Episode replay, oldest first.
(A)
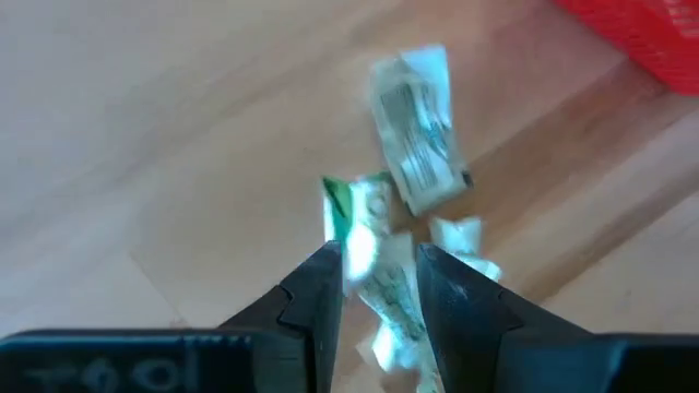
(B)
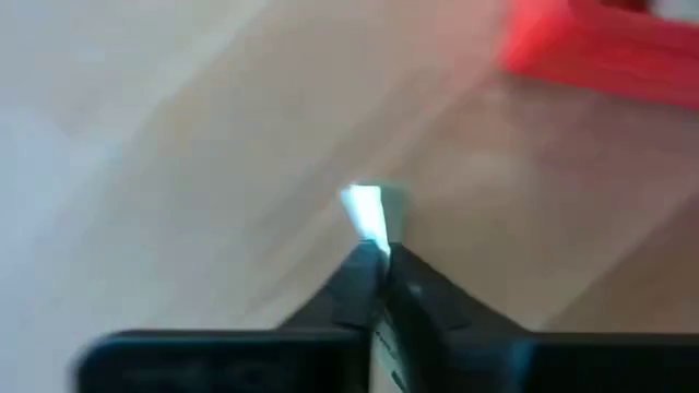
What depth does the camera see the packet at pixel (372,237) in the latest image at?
0.11 meters
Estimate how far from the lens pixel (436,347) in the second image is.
0.06 meters
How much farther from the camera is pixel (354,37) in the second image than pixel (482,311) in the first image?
0.04 meters
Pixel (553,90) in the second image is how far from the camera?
0.11 meters
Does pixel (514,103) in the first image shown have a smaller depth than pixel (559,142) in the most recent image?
No
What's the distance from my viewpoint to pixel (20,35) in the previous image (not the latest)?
0.10 meters
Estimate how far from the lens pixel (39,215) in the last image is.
0.11 meters
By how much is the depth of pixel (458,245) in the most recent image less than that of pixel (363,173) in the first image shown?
0.03 meters
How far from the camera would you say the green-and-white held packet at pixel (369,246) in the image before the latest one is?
0.13 meters
